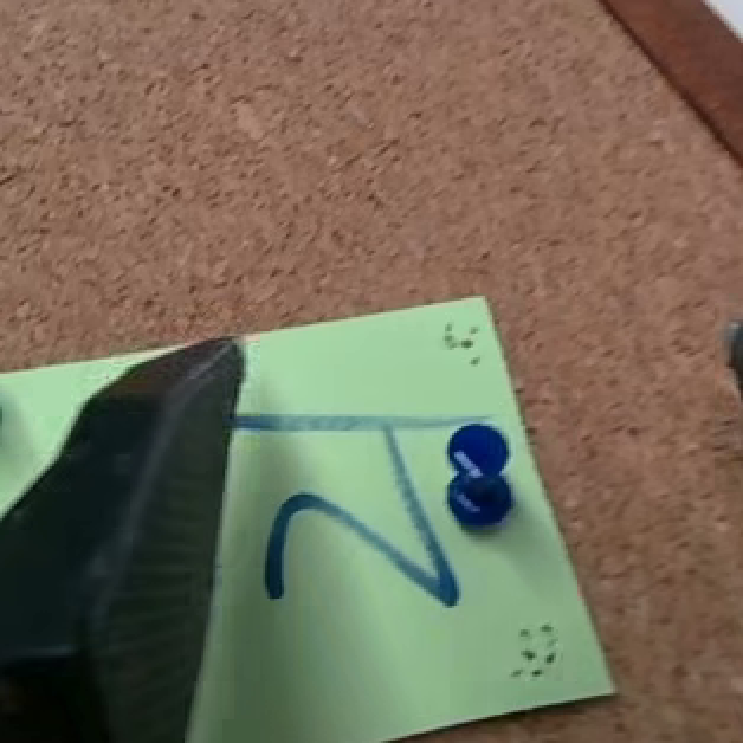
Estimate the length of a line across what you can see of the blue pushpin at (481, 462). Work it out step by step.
True size ≈ 1.2 cm
Opposite edges: (481, 424), (481, 528)
Size in the image = 528 - 424 = 104 px
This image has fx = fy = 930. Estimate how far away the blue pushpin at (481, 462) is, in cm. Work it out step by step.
Depth = focal length · true size / size in the image = 930 · 1.2 / 104 = 10.7 cm
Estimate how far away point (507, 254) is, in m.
0.134
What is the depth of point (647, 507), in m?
0.112
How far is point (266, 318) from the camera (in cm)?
12.4
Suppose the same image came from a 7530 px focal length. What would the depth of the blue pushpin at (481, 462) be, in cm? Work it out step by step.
Depth = focal length · true size / size in the image = 7530 · 1.2 / 104 = 86.9 cm
